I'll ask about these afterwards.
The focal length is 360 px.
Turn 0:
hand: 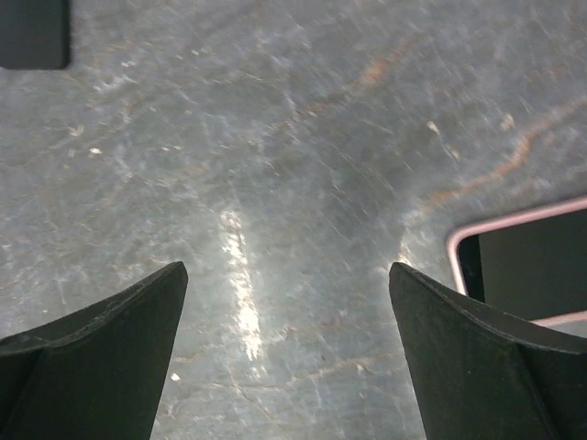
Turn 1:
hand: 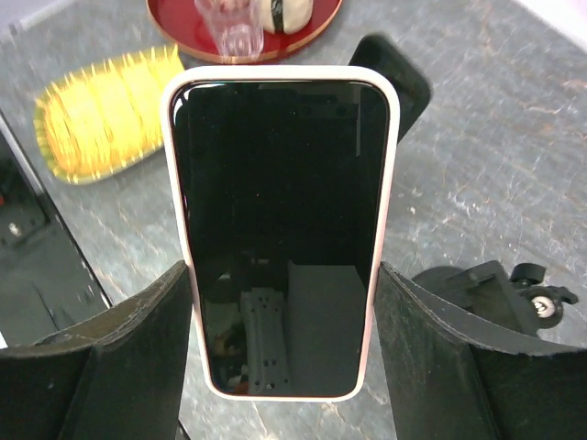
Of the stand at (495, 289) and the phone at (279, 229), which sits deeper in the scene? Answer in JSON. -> {"value": "stand"}
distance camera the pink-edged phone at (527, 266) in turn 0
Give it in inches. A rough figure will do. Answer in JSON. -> {"value_in": 9}
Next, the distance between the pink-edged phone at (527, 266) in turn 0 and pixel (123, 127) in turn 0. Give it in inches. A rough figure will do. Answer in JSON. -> {"value_in": 13}
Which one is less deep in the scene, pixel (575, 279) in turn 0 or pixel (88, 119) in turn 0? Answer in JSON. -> {"value": "pixel (575, 279) in turn 0"}
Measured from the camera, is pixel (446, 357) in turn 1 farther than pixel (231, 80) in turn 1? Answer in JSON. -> {"value": false}
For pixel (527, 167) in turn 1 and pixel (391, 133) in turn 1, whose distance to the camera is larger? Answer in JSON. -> {"value": "pixel (527, 167) in turn 1"}
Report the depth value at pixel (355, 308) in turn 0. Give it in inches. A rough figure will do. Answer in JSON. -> {"value_in": 11}
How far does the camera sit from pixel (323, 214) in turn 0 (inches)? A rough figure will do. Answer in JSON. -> {"value_in": 11}
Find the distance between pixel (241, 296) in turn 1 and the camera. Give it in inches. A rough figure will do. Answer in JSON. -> {"value_in": 6}
